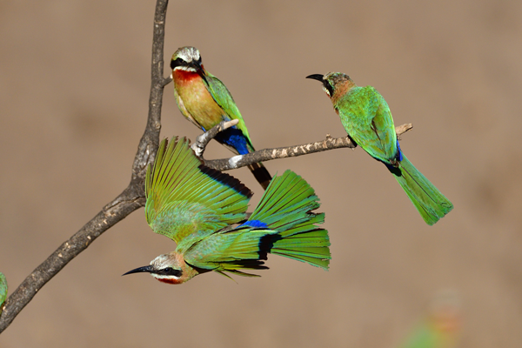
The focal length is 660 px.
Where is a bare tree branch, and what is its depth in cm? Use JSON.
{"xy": [287, 151], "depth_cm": 71.2}
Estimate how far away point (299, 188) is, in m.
0.662
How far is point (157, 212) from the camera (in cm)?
70.1
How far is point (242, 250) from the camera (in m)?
0.603
